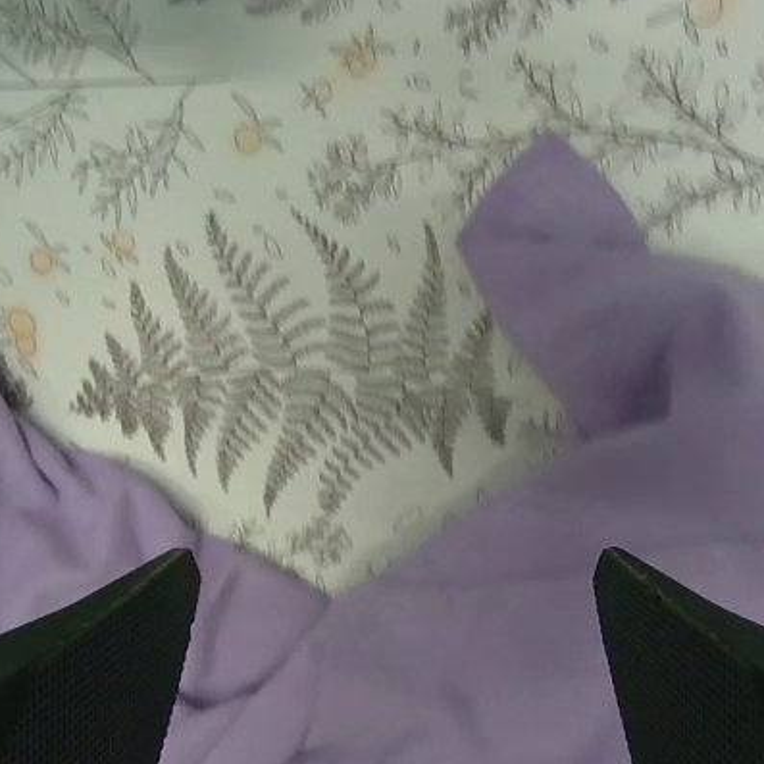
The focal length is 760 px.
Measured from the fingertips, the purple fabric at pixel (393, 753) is 4.9 in away.
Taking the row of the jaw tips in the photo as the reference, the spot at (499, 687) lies below it.
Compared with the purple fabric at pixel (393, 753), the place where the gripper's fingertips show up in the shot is higher.
